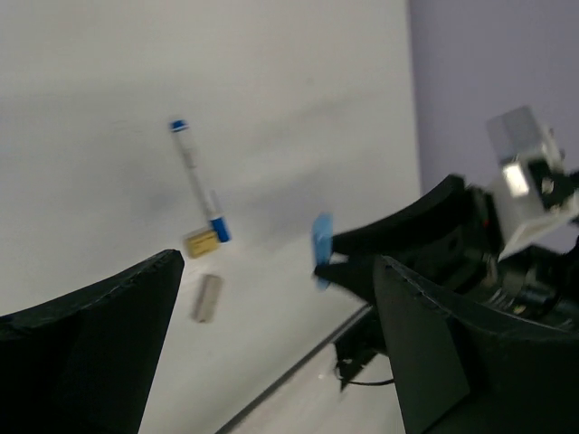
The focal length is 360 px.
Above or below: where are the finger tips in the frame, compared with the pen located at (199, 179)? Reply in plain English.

The finger tips appear below the pen located at (199, 179) in the frame.

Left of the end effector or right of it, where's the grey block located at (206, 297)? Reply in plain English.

To reach the grey block located at (206, 297), the hand has to go left.

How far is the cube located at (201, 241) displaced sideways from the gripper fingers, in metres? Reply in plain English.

With respect to the gripper tips, the lateral displacement of the cube located at (201, 241) is 0.093 metres left.

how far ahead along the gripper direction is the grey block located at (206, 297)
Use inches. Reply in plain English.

In the pointing direction, the distance still to close between the jaws and the grey block located at (206, 297) is 4.3 inches.

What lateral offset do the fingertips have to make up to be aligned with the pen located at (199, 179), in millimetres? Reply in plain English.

The side-to-side move that centers the gripper on the pen located at (199, 179) is 96 millimetres left.

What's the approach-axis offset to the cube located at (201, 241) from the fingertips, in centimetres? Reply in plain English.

Counting only the direction the gripper points, the cube located at (201, 241) is ahead of the jaw tips by 15.0 centimetres.

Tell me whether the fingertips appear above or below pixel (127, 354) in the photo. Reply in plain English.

The fingertips appear above pixel (127, 354) in the photo.

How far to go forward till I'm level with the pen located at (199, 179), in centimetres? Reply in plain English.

To be level with the pen located at (199, 179), the gripper must still advance 20.4 centimetres.

